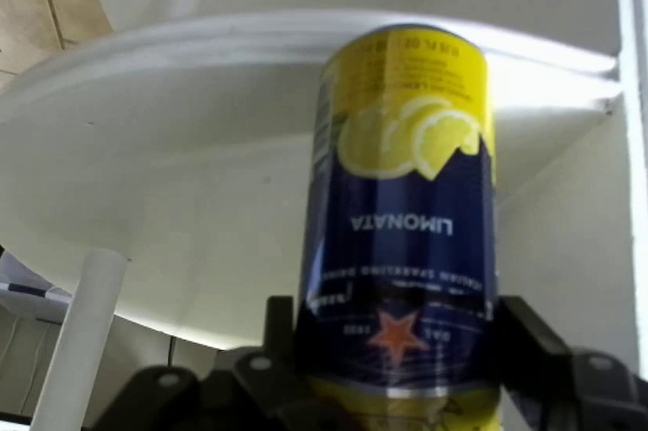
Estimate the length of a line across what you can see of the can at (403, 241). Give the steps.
Real size ~ 5.1 cm
Edges: (304, 244), (494, 240)
Apparent size = sqrt((494 - 304)**2 + (244 - 240)**2) = 190 px
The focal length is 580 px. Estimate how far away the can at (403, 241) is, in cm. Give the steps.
Depth = focal length * real size / apparent size = 580 * 5.1 / 190 = 15.6 cm
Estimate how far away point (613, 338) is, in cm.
18.3
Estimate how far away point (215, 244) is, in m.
0.377
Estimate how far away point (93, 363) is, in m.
0.398
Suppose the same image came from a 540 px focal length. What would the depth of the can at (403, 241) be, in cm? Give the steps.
Depth = focal length * real size / apparent size = 540 * 5.1 / 190 = 14.5 cm
